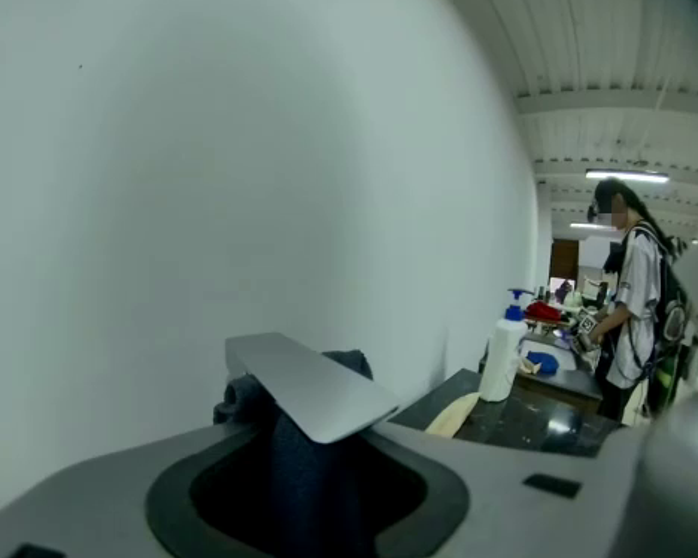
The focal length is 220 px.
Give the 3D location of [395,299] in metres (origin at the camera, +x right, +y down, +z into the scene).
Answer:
(0.070, 0.029, 0.337)

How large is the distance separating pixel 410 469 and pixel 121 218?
0.664 feet

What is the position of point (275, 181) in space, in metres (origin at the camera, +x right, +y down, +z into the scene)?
(-0.062, -0.088, 0.186)

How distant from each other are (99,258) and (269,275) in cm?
13.3

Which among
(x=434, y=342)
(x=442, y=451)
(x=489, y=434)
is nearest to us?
(x=442, y=451)

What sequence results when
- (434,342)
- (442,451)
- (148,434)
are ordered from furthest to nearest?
(434,342), (148,434), (442,451)

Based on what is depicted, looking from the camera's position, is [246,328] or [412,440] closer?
[412,440]

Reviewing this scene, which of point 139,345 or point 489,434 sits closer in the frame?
point 139,345

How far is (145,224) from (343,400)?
0.17 meters

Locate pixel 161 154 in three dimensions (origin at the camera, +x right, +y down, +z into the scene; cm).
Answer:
(-12.6, -9.5, 11.7)

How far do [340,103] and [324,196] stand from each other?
0.400ft

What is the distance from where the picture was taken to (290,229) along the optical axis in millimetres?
201

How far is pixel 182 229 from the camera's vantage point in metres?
0.13

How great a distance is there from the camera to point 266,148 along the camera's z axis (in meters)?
0.18

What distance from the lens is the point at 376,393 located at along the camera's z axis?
0.305 feet

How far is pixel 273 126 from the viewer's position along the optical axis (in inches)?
7.06

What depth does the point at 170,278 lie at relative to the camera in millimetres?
129

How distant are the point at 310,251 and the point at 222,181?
103 millimetres

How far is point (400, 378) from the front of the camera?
379mm

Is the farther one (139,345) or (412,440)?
(139,345)

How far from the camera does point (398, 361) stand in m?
0.37

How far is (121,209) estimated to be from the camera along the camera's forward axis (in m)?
0.10

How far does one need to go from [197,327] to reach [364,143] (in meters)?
0.28
